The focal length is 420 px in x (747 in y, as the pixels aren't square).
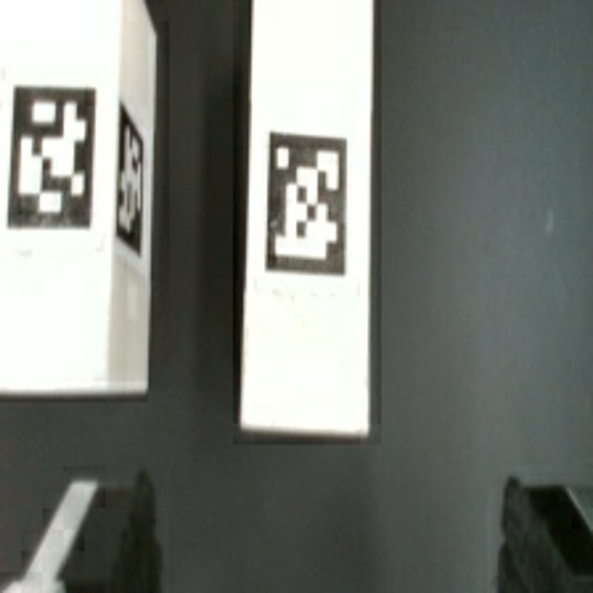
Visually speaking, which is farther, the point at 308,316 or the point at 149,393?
the point at 149,393

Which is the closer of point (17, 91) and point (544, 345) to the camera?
point (17, 91)

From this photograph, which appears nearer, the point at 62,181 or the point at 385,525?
the point at 62,181

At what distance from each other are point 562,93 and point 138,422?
0.147 meters

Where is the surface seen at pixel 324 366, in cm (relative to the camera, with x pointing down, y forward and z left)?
(1.0, 9.9, -0.6)

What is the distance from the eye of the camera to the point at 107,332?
0.096 m

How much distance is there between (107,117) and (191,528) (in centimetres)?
6.9

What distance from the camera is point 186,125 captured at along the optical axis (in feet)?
0.424

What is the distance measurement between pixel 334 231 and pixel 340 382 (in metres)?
0.021

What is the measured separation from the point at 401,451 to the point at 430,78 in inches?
2.66

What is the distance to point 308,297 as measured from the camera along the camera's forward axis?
10.0cm

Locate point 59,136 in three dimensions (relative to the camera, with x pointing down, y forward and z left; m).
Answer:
(-0.020, 0.097, 0.056)

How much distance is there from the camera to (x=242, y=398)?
0.320 ft

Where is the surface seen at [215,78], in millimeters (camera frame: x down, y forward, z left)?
(-37, 130, 26)

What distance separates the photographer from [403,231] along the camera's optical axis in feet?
0.434

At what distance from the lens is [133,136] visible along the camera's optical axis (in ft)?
0.367

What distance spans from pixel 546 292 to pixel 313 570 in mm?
89

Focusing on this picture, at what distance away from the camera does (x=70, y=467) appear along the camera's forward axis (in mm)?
123

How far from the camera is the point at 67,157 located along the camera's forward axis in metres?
0.097

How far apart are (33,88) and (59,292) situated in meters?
0.028

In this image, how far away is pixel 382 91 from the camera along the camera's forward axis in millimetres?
134
